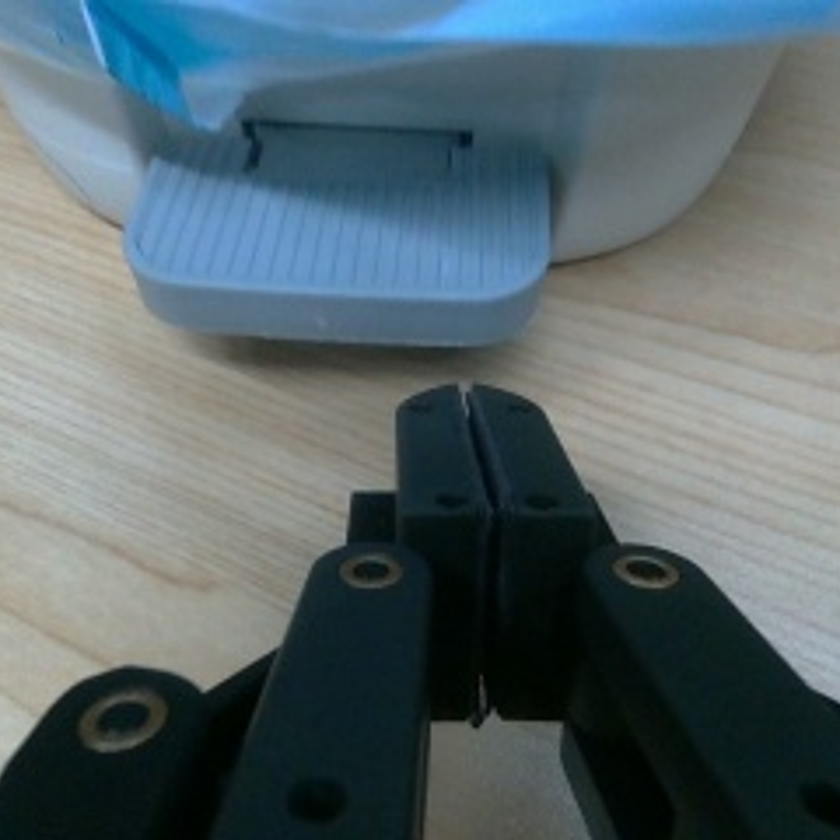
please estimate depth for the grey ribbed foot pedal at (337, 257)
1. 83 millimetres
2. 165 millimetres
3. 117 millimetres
3
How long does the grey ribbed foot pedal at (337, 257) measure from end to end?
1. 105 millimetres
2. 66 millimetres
2
